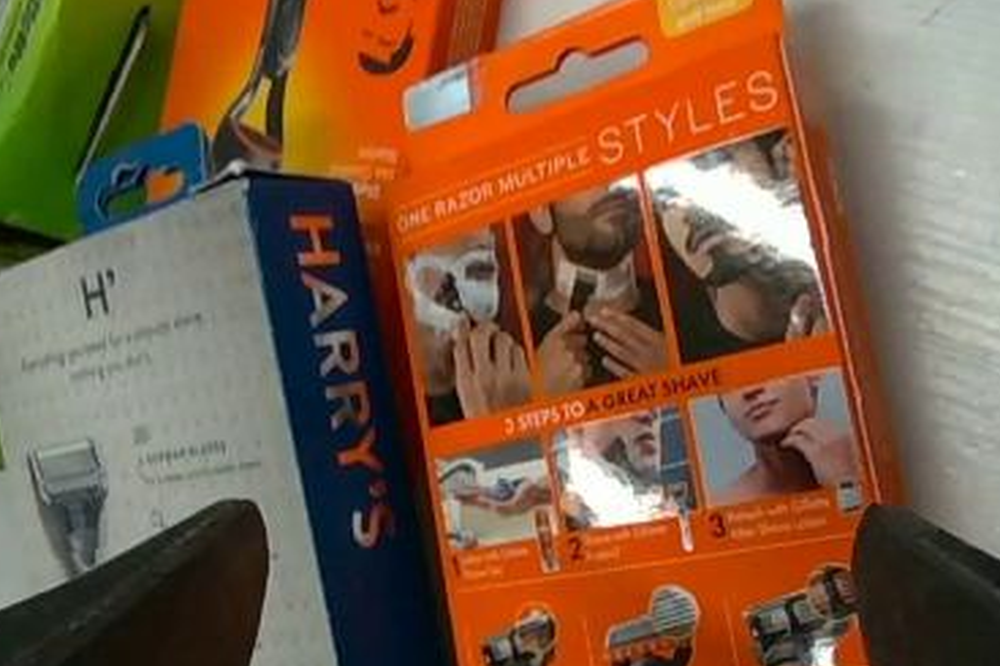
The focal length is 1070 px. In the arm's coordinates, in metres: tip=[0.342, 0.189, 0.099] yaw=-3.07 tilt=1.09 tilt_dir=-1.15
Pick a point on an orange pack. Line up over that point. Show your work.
Orange pack: pixel (648, 390)
Spot straight below the gripper: (726, 504)
Offset right in the image ≈ -0.015 m
Offset up in the image ≈ 0.022 m
Image right, in the arm's axes = (cos(yaw), sin(yaw)) = (cos(-3.07), sin(-3.07)) = (-0.997, -0.072)
Image up, in the arm's axes = (-sin(yaw), cos(yaw)) = (0.072, -0.997)
Move = offset right × image right + offset up × image up = -0.015 × (-0.997, -0.072) + 0.022 × (0.072, -0.997) = (0.017, -0.021) m
Target = tip + move = (0.342, 0.189) + (0.017, -0.021) = (0.359, 0.168) m
Length of the move = √(0.017² + (-0.021)²) = 0.027 m
Lined up already (within 0.02 m)? 0.027 ≥ 0.02, so no
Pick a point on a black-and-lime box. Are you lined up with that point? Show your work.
Black-and-lime box: pixel (1, 14)
Spot straight below the gripper: (726, 504)
Offset right in the image ≈ -0.223 m
Offset up in the image ≈ 0.143 m
Image right, in the arm's axes = (cos(yaw), sin(yaw)) = (cos(-3.07), sin(-3.07)) = (-0.997, -0.072)
Image up, in the arm's axes = (-sin(yaw), cos(yaw)) = (0.072, -0.997)
Move = offset right × image right + offset up × image up = -0.223 × (-0.997, -0.072) + 0.143 × (0.072, -0.997) = (0.233, -0.127) m
Target = tip + move = (0.342, 0.189) + (0.233, -0.127) = (0.575, 0.062) m
Length of the move = √(0.233² + (-0.127)²) = 0.265 m
Lined up (within 0.02 m)? 0.265 ≥ 0.02, so no
